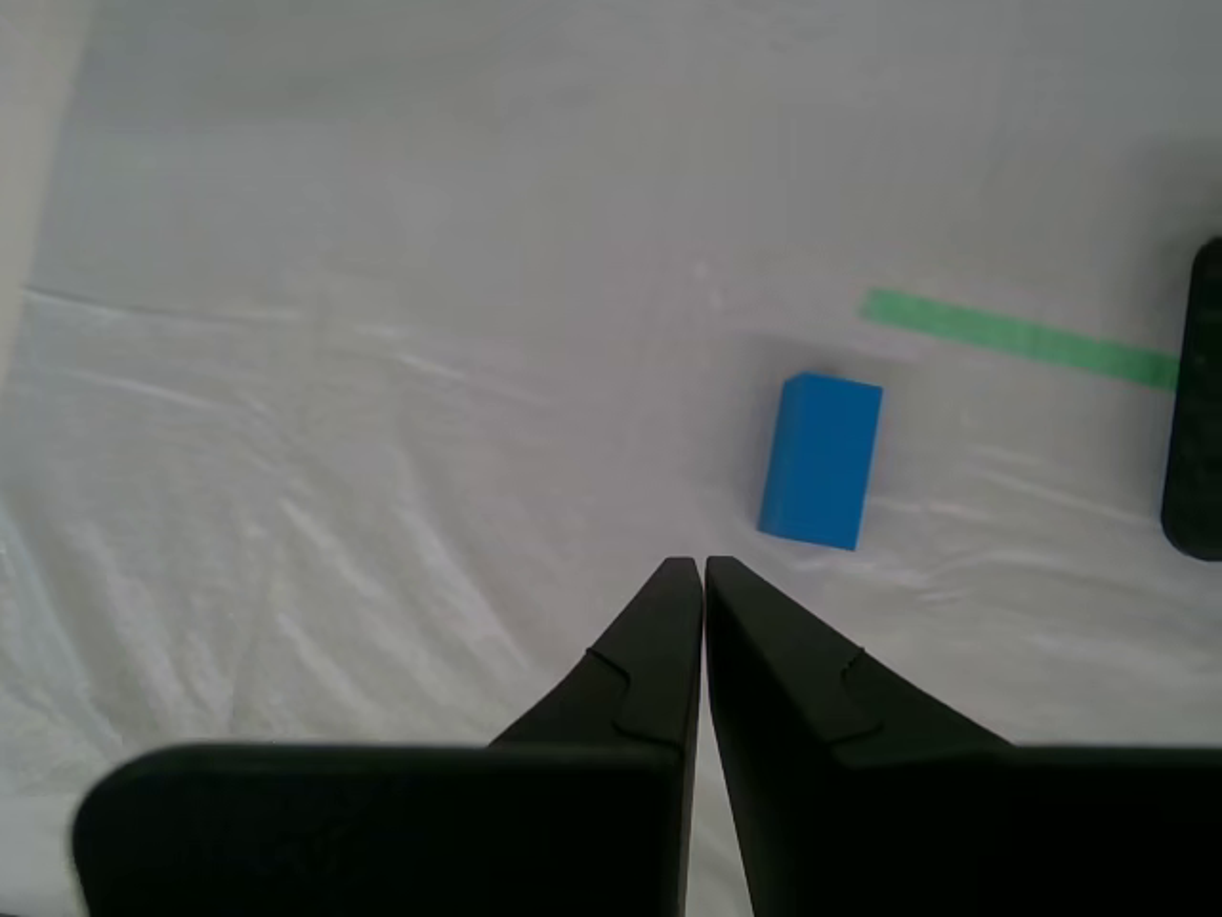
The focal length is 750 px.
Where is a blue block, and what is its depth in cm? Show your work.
Pixel: (823, 461)
Edges: (806, 540), (835, 377)
Span in the image = sqrt((835 - 806)^2 + (540 - 377)^2) = 166 px
Actual span ≈ 7.9 cm
Depth = focal length * actual span / span in the image = 750 * 7.9 / 166 = 35.7 cm
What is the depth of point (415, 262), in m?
0.387
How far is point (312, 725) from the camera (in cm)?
37.6
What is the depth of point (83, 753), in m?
0.370
